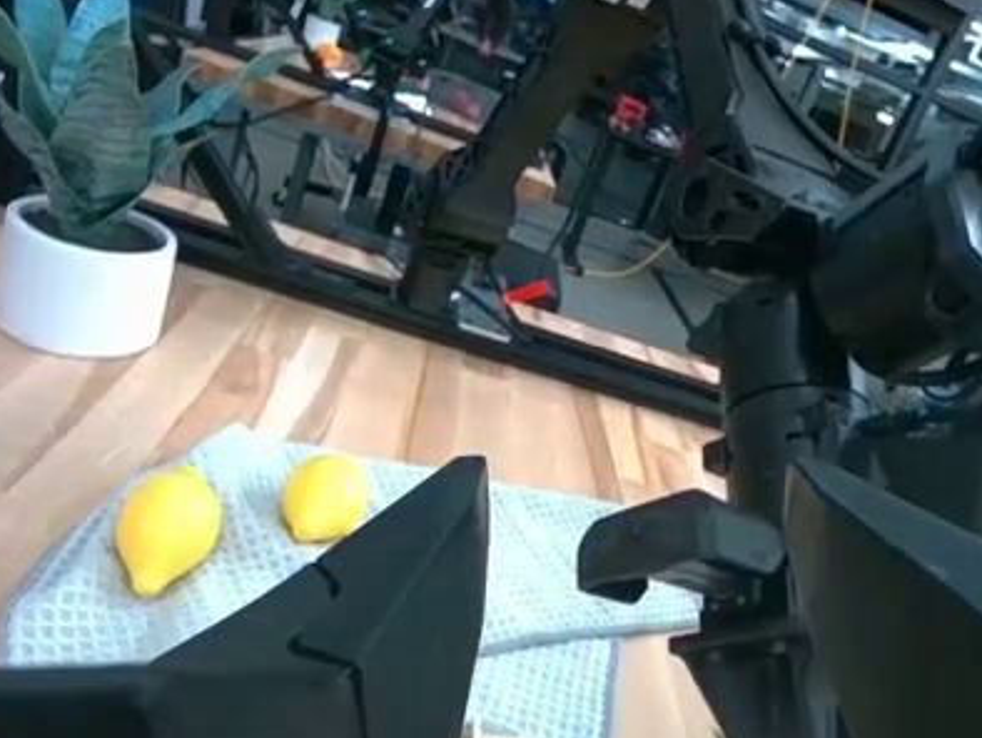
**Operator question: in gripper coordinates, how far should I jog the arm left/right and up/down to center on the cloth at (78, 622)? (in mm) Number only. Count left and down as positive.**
[+221, +167]

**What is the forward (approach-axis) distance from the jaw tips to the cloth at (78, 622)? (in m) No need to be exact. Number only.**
0.18

